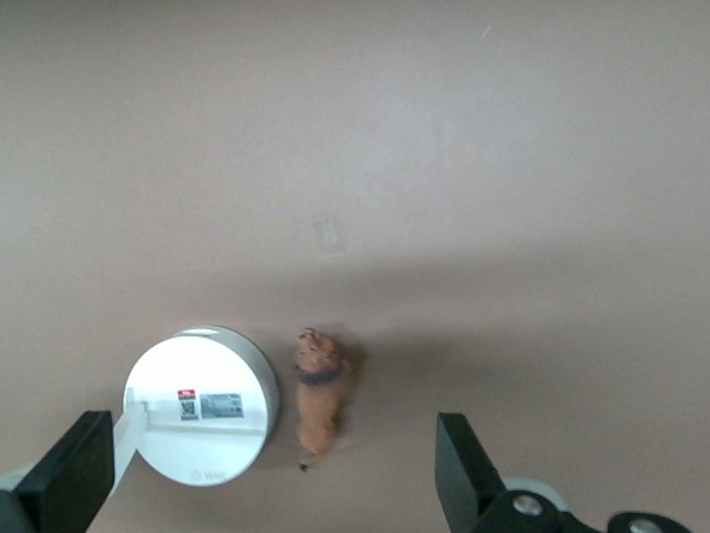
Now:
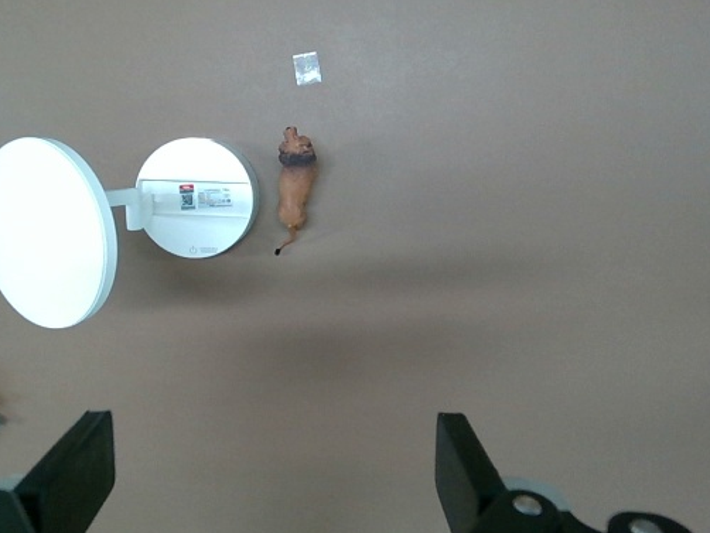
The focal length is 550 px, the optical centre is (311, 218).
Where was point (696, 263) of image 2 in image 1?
out of view
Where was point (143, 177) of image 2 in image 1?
[133, 385]
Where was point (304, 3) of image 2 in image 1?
[320, 157]
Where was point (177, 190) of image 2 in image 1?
[175, 396]
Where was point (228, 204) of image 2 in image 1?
[238, 414]
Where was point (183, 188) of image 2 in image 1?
[182, 394]
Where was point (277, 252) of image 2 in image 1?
[303, 467]
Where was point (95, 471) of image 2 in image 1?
on the gripper
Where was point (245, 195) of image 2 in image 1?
[258, 403]
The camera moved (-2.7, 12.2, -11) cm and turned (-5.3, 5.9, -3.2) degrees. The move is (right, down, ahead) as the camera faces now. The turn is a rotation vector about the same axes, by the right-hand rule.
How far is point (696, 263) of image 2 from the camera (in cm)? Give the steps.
Same point in image 1: out of view, so can't triangulate
Depth ≈ 53.3 cm
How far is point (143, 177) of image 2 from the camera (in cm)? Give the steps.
Same point in image 1: (133, 385)
Lens distortion: small
Corrected for the turn = (133, 385) rotated by (5.3, -5.9, 3.2) degrees = (65, 324)
Parallax in y = 324 - 177 = 147 px
Pixels from centre = 324 - 218 = 106 px
Depth = (focal length × move down - pixels from centre × move ahead) / parallax = (550 × 12.2 - 106 × (-11)) / 147 = (6710 - (-1166)) / 147 = 7876 / 147 = 53.6 cm
